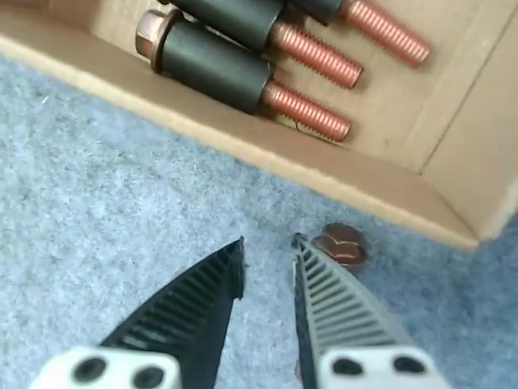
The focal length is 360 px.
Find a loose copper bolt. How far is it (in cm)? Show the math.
Position in the image: (339, 242)
Edge pixels: (323, 229), (365, 258)
Apparent size = √((365 − 323)² + (258 − 229)²) = 51 px
Real size ≈ 1.8 cm
Depth = focal length × real size / apparent size = 360 × 1.8 / 51 = 12.7 cm
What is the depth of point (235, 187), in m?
0.145
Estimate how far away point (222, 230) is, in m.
0.151
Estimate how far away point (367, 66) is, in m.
0.125
